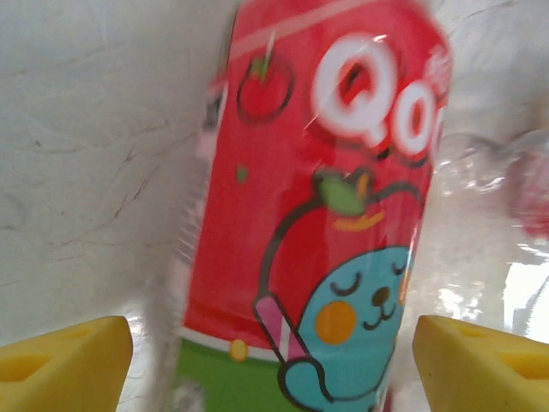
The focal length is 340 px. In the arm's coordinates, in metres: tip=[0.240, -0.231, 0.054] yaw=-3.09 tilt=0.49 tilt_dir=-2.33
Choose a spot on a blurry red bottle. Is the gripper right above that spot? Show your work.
Blurry red bottle: at (317, 197)
Spot straight below the gripper: (272, 334)
Offset right in the picture ≈ 0.000 m
Offset up in the picture ≈ 0.040 m
Picture right, in the arm's axes = (cos(yaw), sin(yaw)) = (cos(-3.09), sin(-3.09)) = (-0.999, -0.052)
Picture up, in the arm's axes = (-sin(yaw), cos(yaw)) = (0.052, -0.999)
Move = offset right × picture right + offset up × picture up = 0.000 × (-0.999, -0.052) + 0.040 × (0.052, -0.999) = (0.002, -0.040) m
New position = tip + move = (0.240, -0.231) + (0.002, -0.040) = (0.242, -0.271) m
Distance to move = √(0.002² + (-0.040)²) = 0.040 m
Lined up (within 0.02 m)? 0.040 ≥ 0.02, so no
